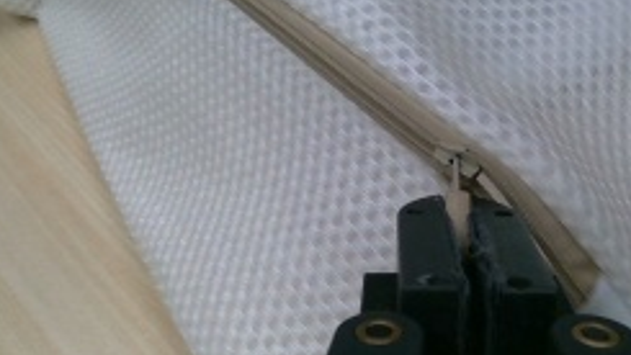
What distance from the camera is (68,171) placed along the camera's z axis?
20.7 centimetres

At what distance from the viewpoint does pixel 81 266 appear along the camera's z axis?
18.3 centimetres

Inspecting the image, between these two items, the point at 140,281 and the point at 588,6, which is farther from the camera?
the point at 140,281

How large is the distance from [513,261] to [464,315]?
0.42 inches

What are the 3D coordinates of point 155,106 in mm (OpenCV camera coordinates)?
(-49, -22, 185)

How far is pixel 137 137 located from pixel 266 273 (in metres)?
0.080

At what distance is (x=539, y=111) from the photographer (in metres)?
0.120

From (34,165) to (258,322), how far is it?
0.125 meters

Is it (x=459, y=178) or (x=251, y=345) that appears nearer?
(x=459, y=178)

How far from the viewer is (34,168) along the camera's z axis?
0.210m

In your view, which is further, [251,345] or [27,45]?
[27,45]

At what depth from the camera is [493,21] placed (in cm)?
13.5

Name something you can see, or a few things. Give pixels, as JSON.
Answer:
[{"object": "mesh", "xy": [498, 9]}]

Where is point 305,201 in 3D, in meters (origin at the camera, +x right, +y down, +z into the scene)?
(-0.002, 0.006, 0.129)

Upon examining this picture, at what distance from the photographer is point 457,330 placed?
0.071m

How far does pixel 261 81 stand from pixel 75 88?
101 mm

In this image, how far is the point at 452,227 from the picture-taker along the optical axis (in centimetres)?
8.6

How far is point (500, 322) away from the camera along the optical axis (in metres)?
0.068
